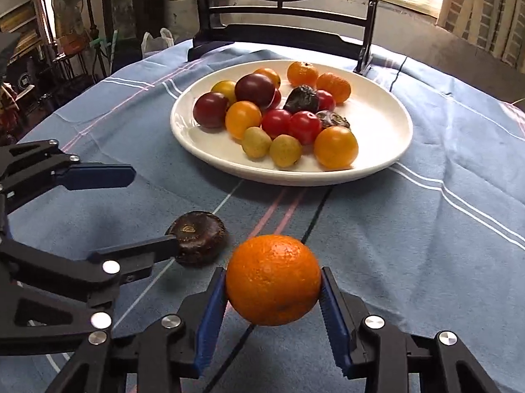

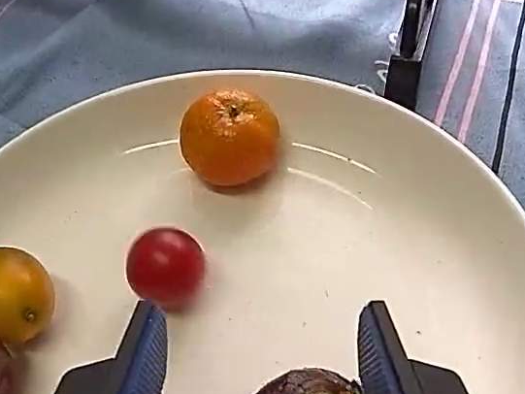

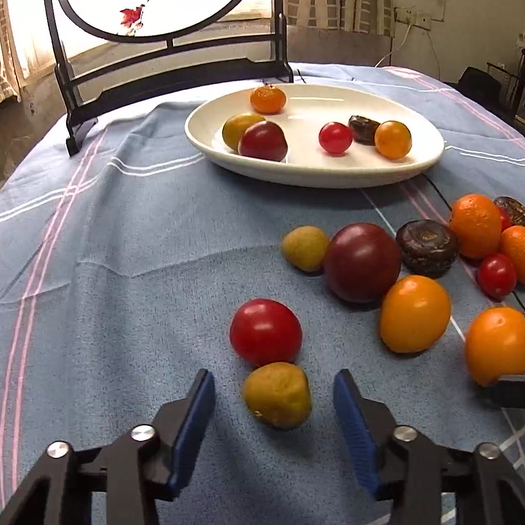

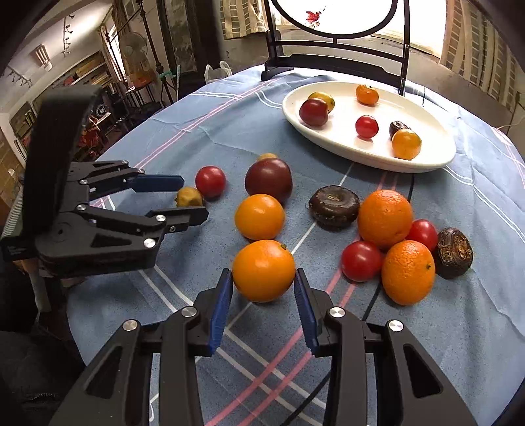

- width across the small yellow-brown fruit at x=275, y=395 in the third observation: 26 mm
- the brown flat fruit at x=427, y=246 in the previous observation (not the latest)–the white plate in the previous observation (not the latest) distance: 76 mm
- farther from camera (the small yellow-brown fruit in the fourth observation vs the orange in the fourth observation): the small yellow-brown fruit
